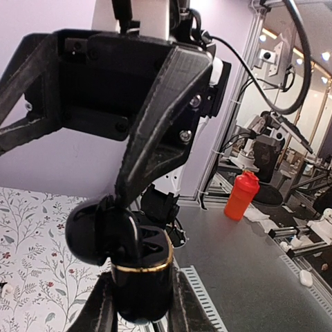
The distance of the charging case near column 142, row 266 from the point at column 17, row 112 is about 65 cm.
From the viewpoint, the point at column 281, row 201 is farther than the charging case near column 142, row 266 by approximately 197 cm.
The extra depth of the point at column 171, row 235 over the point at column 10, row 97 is 53 cm.
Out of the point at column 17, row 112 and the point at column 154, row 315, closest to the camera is the point at column 154, row 315.
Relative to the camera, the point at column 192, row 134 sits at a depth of 13 cm.
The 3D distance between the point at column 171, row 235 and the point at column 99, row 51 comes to 57 cm.
